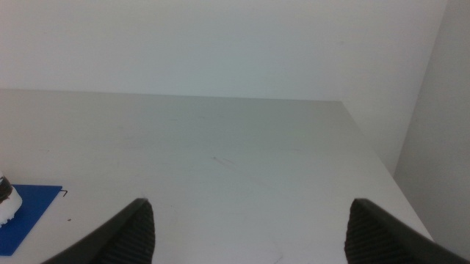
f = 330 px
Question: How far should the end effector advance along its axis to be level with the shoe? (in inches) Return JSON.
Answer: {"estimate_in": 7.4}

Question: how much left or right till im lined up with the shoe
(in inches) Return JSON. Positive means right.
Answer: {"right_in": -9.2}

